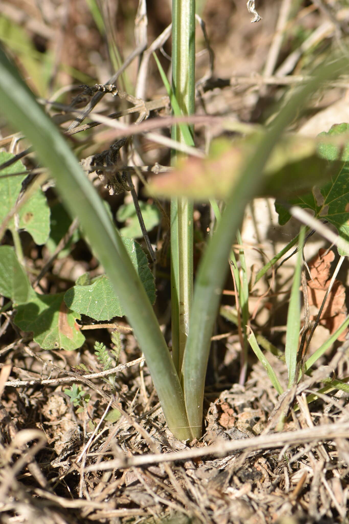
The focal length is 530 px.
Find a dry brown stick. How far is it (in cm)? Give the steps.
Position in the image: (74, 377)
Endpoints: (4, 386), (144, 360)
Size in pixels = sqrt((144 - 4)^2 + (386 - 360)^2) = 142 px
Actual size ≈ 6.2 cm
Depth = focal length * actual size / size in pixels = 530 * 6.2 / 142 = 23.1 cm
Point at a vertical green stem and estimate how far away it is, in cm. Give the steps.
Position in the image: (17, 244)
Endpoints: (12, 222), (23, 265)
Size in pixels = sqrt((23 - 12)^2 + (265 - 222)^2) = 44 px
Actual size ≈ 2.2 cm
Depth = focal length * actual size / size in pixels = 530 * 2.2 / 44 = 26.5 cm
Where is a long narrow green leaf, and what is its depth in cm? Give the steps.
Position in the image: (294, 317)
Endpoints: (289, 386), (302, 227)
Size in pixels = sqrt((302 - 289)^2 + (386 - 227)^2) = 160 px
Actual size ≈ 6.2 cm
Depth = focal length * actual size / size in pixels = 530 * 6.2 / 160 = 20.5 cm
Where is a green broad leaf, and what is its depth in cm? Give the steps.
Position in the image: (104, 291)
Endpoints: (77, 311), (147, 263)
Size in pixels = sqrt((147 - 77)^2 + (311 - 263)^2) = 85 px
Actual size ≈ 3.8 cm
Depth = focal length * actual size / size in pixels = 530 * 3.8 / 85 = 23.7 cm
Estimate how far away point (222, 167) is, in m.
0.15
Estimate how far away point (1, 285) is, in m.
0.22
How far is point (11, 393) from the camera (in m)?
0.25
